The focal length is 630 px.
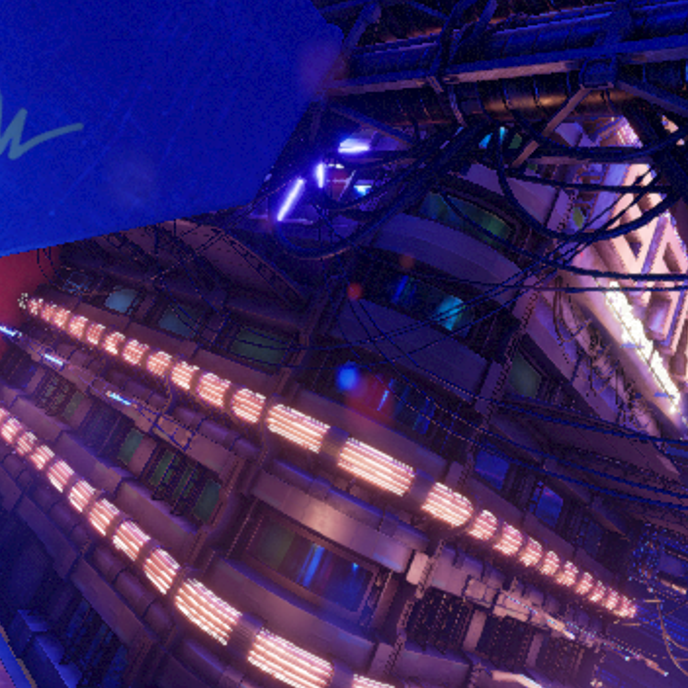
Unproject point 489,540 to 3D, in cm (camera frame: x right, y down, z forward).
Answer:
(406, 527, 1850)

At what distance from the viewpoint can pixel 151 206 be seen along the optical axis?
6.70 metres

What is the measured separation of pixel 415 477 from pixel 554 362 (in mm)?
7676

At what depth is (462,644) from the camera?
69.2 feet

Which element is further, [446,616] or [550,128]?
[446,616]

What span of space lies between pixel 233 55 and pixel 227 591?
1353cm

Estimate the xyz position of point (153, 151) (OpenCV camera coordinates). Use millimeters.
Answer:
(-2070, -2115, 6556)

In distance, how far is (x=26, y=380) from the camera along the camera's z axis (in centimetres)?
2956

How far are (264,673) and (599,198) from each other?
1578cm

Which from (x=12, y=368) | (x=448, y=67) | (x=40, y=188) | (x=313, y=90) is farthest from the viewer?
(x=12, y=368)

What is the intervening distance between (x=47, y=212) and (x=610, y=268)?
60.5ft

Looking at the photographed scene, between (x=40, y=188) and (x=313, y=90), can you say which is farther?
(x=313, y=90)

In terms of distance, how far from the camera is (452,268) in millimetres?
17928

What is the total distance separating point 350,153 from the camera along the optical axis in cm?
1235

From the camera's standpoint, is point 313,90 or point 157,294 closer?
point 313,90

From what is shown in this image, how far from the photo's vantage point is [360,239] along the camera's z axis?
32.2ft

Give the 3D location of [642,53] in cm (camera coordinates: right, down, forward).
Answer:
(342, -333, 669)

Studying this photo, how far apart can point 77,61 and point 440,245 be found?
13453 millimetres

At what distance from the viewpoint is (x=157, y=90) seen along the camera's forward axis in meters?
6.42

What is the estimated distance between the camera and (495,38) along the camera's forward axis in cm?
868

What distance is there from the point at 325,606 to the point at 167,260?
13642mm

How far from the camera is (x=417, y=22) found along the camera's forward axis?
11.5 meters

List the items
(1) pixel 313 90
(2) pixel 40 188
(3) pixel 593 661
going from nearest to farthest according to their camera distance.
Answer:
(2) pixel 40 188 → (1) pixel 313 90 → (3) pixel 593 661
